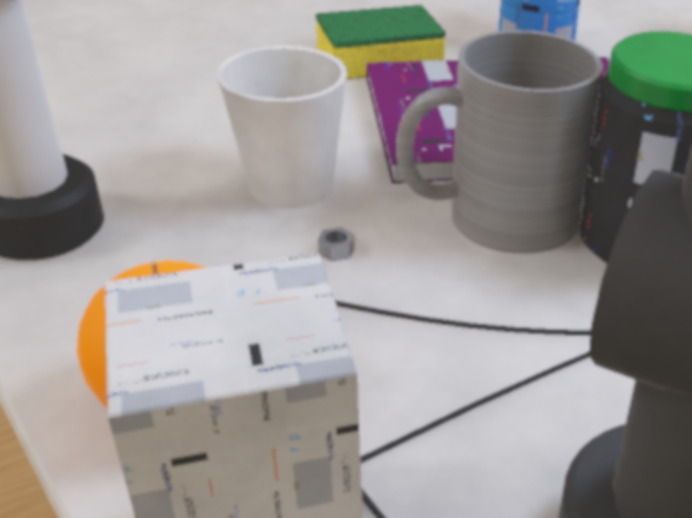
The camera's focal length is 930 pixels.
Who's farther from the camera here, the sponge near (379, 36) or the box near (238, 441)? The sponge
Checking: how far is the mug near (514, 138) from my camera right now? 0.507 m
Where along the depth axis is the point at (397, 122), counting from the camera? 0.653 m
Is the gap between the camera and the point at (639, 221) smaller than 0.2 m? No
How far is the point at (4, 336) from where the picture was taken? 0.506 m
